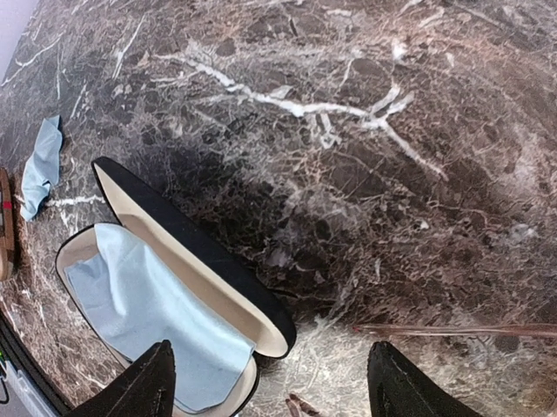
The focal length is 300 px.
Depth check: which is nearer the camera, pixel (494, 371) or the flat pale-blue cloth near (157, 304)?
That would be pixel (494, 371).
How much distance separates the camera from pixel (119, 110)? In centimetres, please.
Pixel (119, 110) sits about 22 centimetres away.
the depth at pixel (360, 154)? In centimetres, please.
That's 15 centimetres.
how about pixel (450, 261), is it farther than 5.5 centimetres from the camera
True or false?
True.
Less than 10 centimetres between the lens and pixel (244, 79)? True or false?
False.
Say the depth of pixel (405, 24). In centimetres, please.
Around 14 centimetres.
